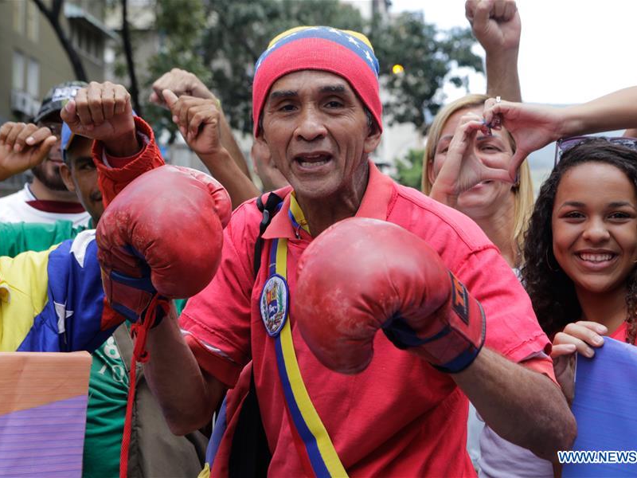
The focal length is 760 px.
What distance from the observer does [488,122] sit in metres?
2.84

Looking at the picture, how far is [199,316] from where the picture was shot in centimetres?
228

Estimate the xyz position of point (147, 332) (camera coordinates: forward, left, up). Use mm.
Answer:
(2031, 454, -249)

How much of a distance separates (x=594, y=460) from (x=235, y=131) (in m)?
25.2

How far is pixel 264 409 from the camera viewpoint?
2.17m

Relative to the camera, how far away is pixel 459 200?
3364 millimetres

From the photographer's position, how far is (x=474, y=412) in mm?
2896

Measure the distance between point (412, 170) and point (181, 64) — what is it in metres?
5.69

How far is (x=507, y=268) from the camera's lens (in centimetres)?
198

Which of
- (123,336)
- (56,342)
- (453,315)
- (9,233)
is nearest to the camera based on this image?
(453,315)

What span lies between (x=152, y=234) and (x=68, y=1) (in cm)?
2893

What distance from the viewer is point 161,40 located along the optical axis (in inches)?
1084

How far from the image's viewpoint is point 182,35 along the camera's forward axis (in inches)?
646

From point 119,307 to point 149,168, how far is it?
38 cm

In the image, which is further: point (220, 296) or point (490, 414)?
point (220, 296)

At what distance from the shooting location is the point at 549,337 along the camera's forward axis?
2.71 meters

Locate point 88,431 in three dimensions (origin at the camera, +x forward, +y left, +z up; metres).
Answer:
(2.72, 0.82, -0.68)

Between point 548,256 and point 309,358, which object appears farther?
point 548,256

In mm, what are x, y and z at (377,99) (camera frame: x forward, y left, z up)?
(2278, -175, 416)

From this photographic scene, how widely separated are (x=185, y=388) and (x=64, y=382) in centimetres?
32

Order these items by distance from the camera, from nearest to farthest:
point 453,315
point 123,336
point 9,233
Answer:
point 453,315 < point 123,336 < point 9,233

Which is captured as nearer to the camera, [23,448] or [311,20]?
[23,448]

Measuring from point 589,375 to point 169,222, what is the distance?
131 centimetres
